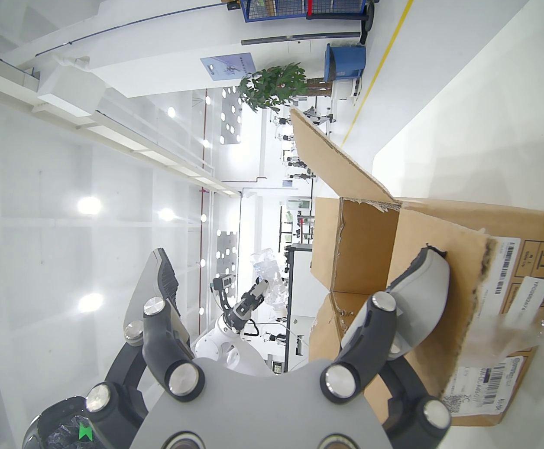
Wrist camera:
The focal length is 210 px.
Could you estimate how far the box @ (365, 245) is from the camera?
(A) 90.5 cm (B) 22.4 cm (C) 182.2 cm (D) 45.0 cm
(D) 45.0 cm
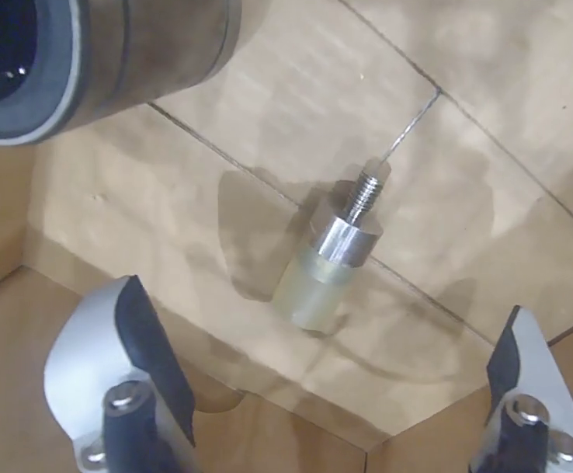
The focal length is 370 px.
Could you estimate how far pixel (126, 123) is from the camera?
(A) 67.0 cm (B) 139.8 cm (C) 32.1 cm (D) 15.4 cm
(D) 15.4 cm
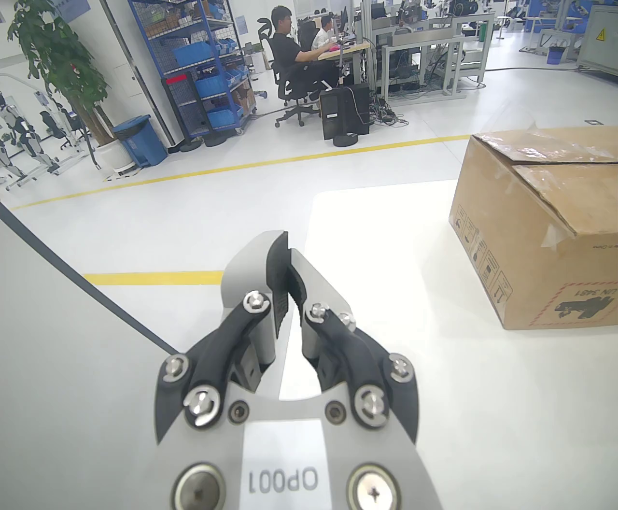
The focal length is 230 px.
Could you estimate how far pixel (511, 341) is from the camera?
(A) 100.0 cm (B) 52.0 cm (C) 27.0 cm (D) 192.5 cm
(C) 27.0 cm
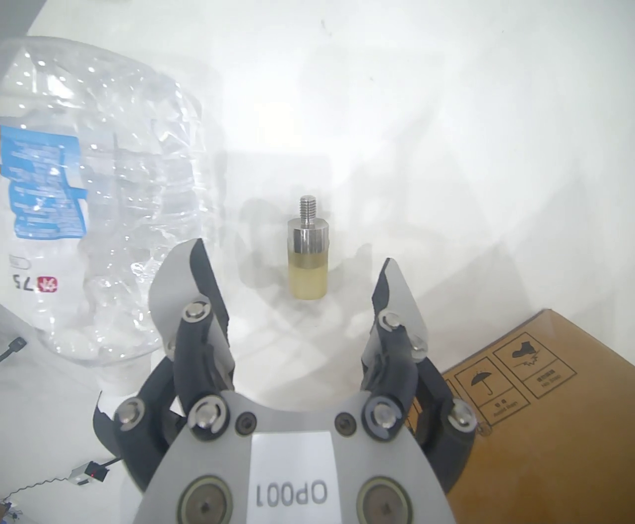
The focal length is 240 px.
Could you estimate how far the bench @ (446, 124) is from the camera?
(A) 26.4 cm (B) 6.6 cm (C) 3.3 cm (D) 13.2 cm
(D) 13.2 cm
